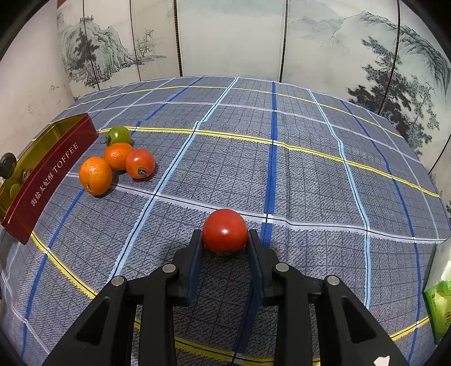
Q: If the green tomato @ [118, 134] and the red tomato @ [224, 230] swapped places, would the green tomato @ [118, 134] end up farther from the camera than it is now?
A: no
Q: If someone pokes the left side of the red tomato @ [224, 230] from the camera's perspective, does it slide closer or farther with respect to the green tomato @ [118, 134]?
A: farther
Q: If the true camera distance of the green tomato @ [118, 134] were mistakenly recorded as the distance of the red tomato @ [224, 230], would the recorded value for the red tomato @ [224, 230] be too high or too low?
A: too high
Q: Seen from the camera, does reaching the red tomato @ [224, 230] from its right put the hand between the green tomato @ [118, 134] and the red tomato @ [224, 230]?
A: no
